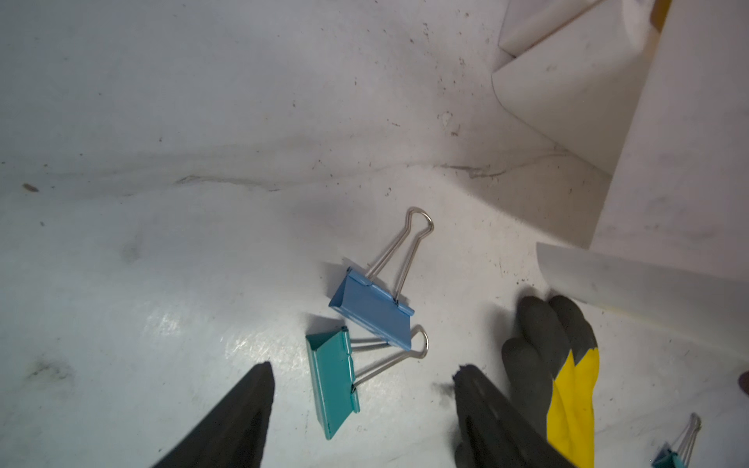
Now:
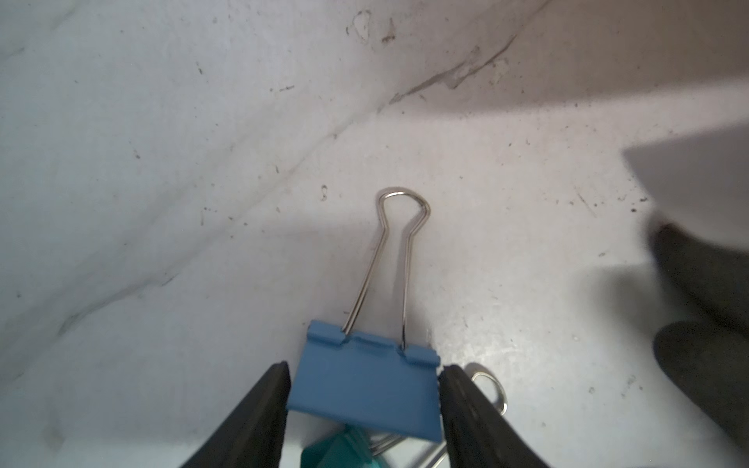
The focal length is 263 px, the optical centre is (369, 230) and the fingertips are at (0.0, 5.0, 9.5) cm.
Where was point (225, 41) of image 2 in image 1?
[376, 77]
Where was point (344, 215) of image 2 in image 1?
[392, 210]
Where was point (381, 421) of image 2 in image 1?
[379, 330]
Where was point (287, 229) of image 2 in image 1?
[359, 200]
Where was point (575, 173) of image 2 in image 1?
[502, 251]
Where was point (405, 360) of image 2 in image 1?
[397, 307]
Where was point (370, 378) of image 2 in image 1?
[377, 304]
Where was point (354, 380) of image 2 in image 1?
[369, 301]
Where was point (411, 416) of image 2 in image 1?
[394, 335]
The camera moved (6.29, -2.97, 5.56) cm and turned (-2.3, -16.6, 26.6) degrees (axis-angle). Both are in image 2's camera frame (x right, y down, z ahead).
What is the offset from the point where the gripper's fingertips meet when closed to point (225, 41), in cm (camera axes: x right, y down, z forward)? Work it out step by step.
Match in image 1: (376, 77)
Lens distortion: small
With the camera's turn undone = (376, 77) rotated by (2.3, 16.6, -26.6) degrees = (377, 57)
Shift in x = 377 − 225 = 152 px
Pixels from centre = 377 − 369 = 8 px
Depth = (focal length × move right − pixels from centre × move ahead) ÷ shift = (263 × 6.29 − 8 × 5.56) ÷ 152 = (1654.27 − 44.48) ÷ 152 = 1609.79 ÷ 152 = 10.6 cm
Right of the camera ≈ -5.8 cm
Down from the camera ≈ -7.1 cm
Offset = (right, down, depth) − fingertips = (-5.8, -7.1, 10.6) − (0.0, 5.0, 9.5) = (-5.8, -12.1, 1.1) cm
Would the fingertips close on that exact spot? no
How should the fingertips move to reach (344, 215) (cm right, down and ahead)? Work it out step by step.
Match in image 1: (392, 210)
Lens distortion: small
With the camera's turn undone = (392, 210) rotated by (2.3, 16.6, -26.6) degrees = (455, 171)
Shift in x = 455 − 344 = 111 px
Pixels from centre = 455 − 369 = 86 px
Depth = (focal length × move right − pixels from centre × move ahead) ÷ shift = (263 × 6.29 − 86 × 5.56) ÷ 111 = (1654.27 − 478.16) ÷ 111 = 1176.11 ÷ 111 = 10.6 cm
Right of the camera = (x − centre x) × depth ÷ focal length = (344 − 369) × 10.6 ÷ 263 = -1.0 cm
Down from the camera = (y − centre y) × depth ÷ focal length = (215 − 230) × 10.6 ÷ 263 = -0.6 cm
Offset = (right, down, depth) − fingertips = (-1.0, -0.6, 10.6) − (0.0, 5.0, 9.5) = (-1.0, -5.6, 1.1) cm
Would the fingertips close on that exact spot? no
